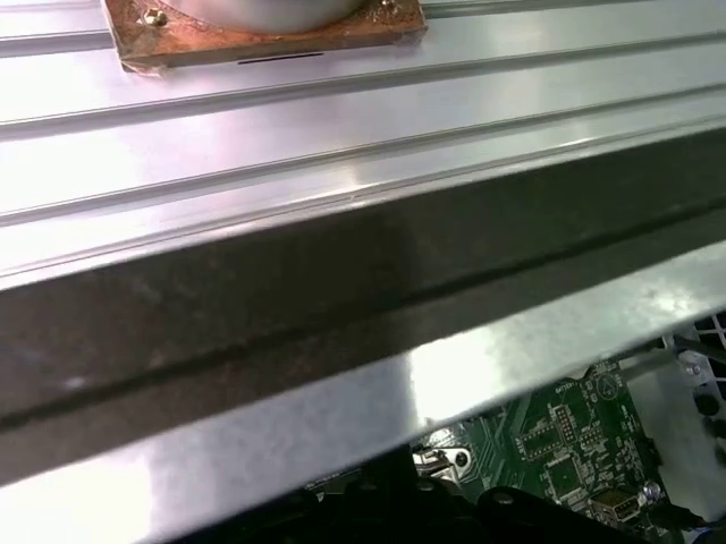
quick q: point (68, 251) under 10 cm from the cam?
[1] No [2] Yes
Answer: 1
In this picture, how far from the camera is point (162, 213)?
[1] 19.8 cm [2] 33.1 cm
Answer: 1
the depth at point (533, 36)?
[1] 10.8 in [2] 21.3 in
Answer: 1
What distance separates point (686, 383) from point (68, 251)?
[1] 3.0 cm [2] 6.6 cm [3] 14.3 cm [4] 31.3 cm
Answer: 4
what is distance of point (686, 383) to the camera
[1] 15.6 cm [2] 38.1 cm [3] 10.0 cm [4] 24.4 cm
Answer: 4
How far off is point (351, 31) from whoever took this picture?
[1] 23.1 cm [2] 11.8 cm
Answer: 1
